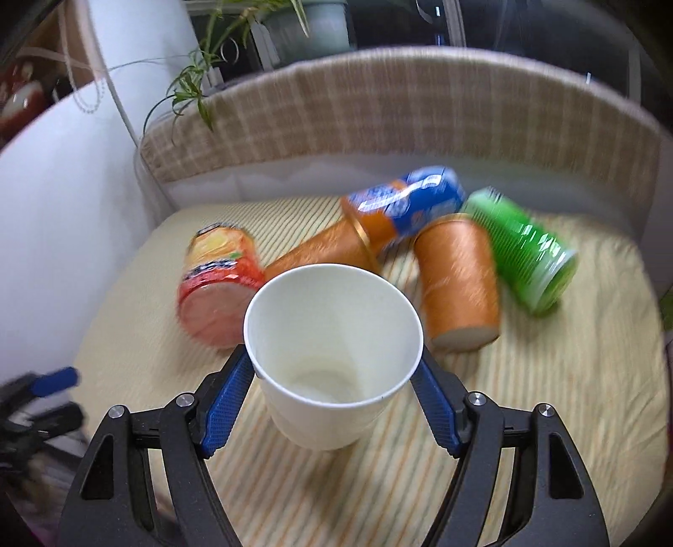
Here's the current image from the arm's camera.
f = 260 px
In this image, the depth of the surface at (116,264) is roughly 41 cm.
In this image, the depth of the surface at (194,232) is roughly 39 cm.
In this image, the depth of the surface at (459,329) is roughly 15 cm.
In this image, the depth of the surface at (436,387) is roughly 8 cm.
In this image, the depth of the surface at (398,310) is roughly 11 cm.
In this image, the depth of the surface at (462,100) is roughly 21 cm.
